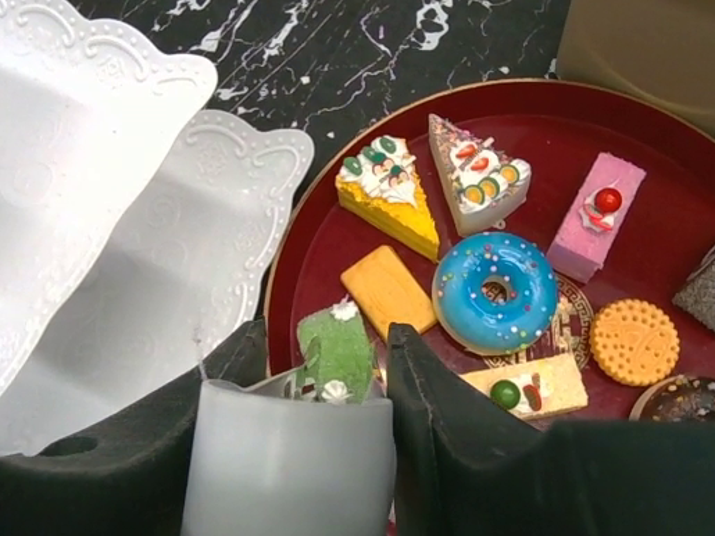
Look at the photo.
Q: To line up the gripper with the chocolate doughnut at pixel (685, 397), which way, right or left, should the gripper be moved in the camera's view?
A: right
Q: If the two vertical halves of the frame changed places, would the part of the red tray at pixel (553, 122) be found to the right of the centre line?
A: no
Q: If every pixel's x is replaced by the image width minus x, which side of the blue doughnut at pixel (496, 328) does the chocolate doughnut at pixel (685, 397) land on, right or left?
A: left
